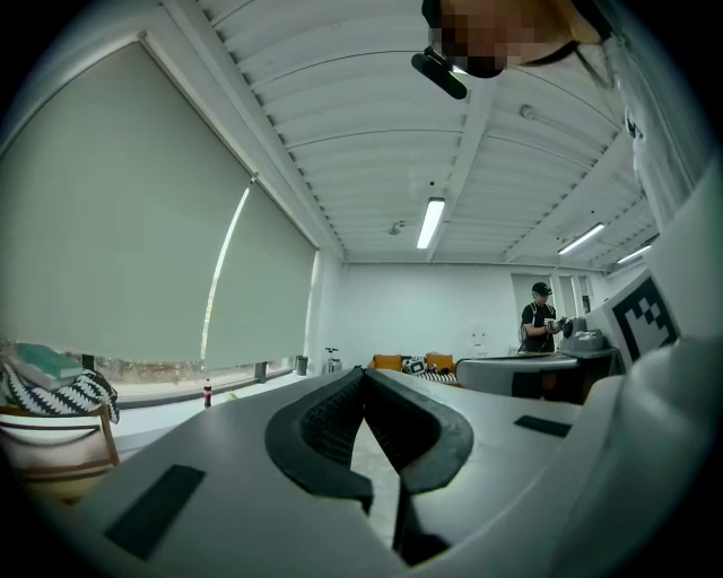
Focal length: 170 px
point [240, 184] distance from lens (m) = 1.38
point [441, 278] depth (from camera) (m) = 3.94
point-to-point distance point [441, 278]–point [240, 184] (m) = 4.19
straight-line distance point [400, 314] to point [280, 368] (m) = 2.70
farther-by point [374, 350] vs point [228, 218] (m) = 2.36
